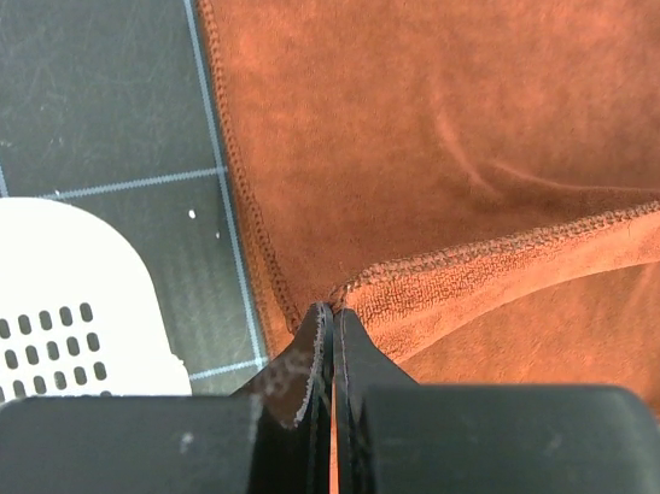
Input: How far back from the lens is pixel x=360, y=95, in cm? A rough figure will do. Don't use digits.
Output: twenty-seven centimetres
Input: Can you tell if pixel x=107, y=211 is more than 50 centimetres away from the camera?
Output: nope
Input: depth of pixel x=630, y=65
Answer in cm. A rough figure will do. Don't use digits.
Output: thirty centimetres
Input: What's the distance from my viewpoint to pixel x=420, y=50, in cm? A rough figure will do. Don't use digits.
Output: twenty-eight centimetres
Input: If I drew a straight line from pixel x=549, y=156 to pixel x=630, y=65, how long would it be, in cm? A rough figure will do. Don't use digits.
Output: nine centimetres
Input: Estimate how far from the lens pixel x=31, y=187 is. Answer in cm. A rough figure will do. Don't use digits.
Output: twenty-four centimetres
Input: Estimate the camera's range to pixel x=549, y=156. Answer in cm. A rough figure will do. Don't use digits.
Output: twenty-nine centimetres
